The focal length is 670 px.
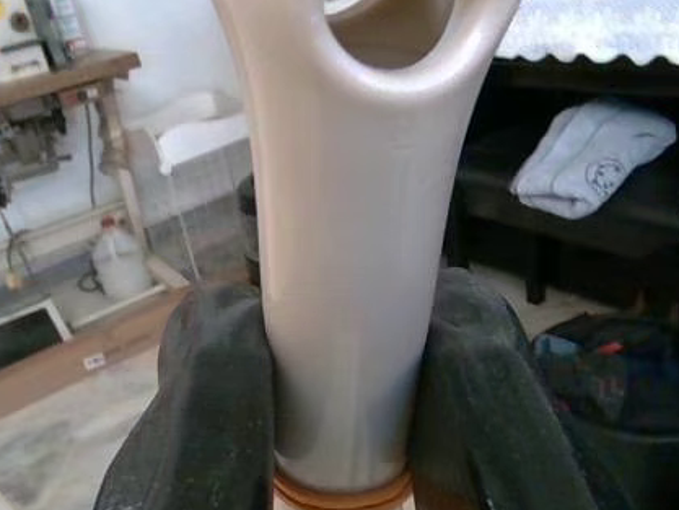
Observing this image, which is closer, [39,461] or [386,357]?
[386,357]

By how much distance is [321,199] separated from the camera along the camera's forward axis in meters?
0.067

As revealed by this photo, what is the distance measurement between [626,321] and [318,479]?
3.391ft

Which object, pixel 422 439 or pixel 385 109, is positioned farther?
pixel 422 439

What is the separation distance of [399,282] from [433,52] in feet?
0.079

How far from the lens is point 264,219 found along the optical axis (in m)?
0.074

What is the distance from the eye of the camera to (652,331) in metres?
1.002

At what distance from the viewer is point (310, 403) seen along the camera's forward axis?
0.270 feet

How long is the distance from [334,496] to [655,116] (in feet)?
3.701

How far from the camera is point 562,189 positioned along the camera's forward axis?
1.023 m

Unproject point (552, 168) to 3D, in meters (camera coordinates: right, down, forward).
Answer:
(0.327, -0.132, 1.049)

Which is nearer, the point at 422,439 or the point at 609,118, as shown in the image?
the point at 422,439

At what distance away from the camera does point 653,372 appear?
0.944 m

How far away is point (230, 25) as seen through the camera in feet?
0.208

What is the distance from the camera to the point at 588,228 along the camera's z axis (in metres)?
1.051

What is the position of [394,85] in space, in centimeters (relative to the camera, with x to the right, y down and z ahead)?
(0.5, -1.6, 6.2)

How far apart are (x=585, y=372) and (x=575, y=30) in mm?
517

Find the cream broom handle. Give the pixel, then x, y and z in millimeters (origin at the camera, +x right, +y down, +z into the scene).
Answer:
(352, 297), at (1, 5, 73)
